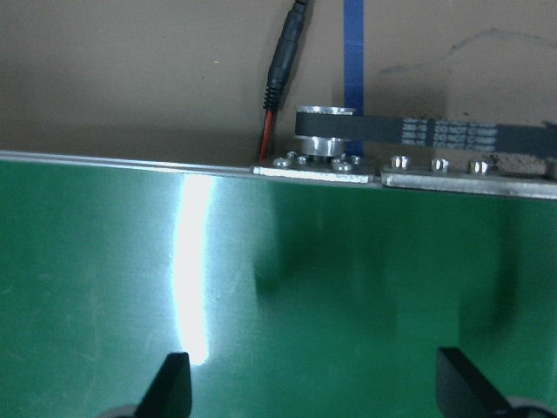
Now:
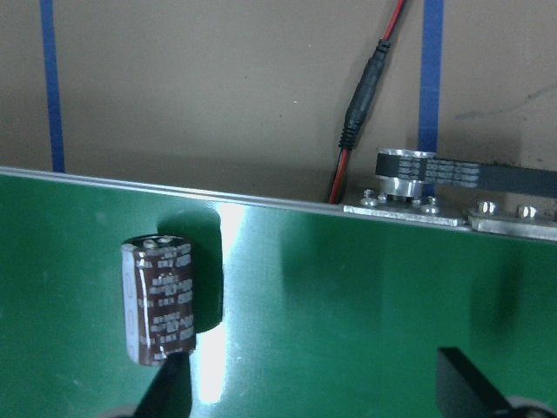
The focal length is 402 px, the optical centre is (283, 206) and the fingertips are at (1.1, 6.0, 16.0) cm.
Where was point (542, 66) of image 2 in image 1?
[465, 14]
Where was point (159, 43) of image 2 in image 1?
[69, 2]
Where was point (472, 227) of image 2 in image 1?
[382, 183]
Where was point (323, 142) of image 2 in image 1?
[248, 104]
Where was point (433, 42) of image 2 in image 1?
out of view
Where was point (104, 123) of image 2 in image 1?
[20, 93]
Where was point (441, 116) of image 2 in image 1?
[366, 71]
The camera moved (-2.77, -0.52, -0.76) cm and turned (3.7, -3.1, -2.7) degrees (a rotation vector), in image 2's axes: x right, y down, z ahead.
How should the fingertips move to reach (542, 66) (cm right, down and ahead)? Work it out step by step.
Same point in image 1: (465, 14)
Lens distortion: small
Corrected for the turn = (465, 14) rotated by (-3.7, 3.1, 2.7) degrees = (495, 50)
Shift in x = 495 - 542 = -47 px
Pixels from centre = 495 - 283 = 212 px
Depth = (focal length * move right - pixels from centre * move ahead) / shift = (402 * (-2.77) - 212 * (-0.76)) / (-47) = (-1113.54 - (-161.12)) / (-47) = -952.42 / (-47) = 20.3 cm
Right of the camera = (x - centre x) * depth / focal length = (542 - 283) * 20.3 / 402 = 13.1 cm
Down from the camera = (y - centre y) * depth / focal length = (66 - 206) * 20.3 / 402 = -7.1 cm
From the fingertips = (right, down, depth) - fingertips = (13.1, -7.1, 20.3) - (1.1, 6.0, 16.0) = (12.0, -13.1, 4.3) cm
If I closed now, would that point be between the fingertips? no
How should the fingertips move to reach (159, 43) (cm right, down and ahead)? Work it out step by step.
Same point in image 1: (69, 2)
Lens distortion: small
Corrected for the turn = (69, 2) rotated by (-3.7, 3.1, 2.7) degrees = (111, 30)
Shift in x = 111 - 159 = -48 px
Pixels from centre = 111 - 283 = -172 px
Depth = (focal length * move right - pixels from centre * move ahead) / shift = (402 * (-2.77) - (-172) * (-0.76)) / (-48) = (-1113.54 - 130.72) / (-48) = -1244.26 / (-48) = 25.9 cm
Right of the camera = (x - centre x) * depth / focal length = (159 - 283) * 25.9 / 402 = -8.0 cm
Down from the camera = (y - centre y) * depth / focal length = (43 - 206) * 25.9 / 402 = -10.5 cm
From the fingertips = (right, down, depth) - fingertips = (-8.0, -10.5, 25.9) - (1.1, 6.0, 16.0) = (-9.1, -16.5, 9.9) cm
If I closed now, would that point be between the fingertips? no
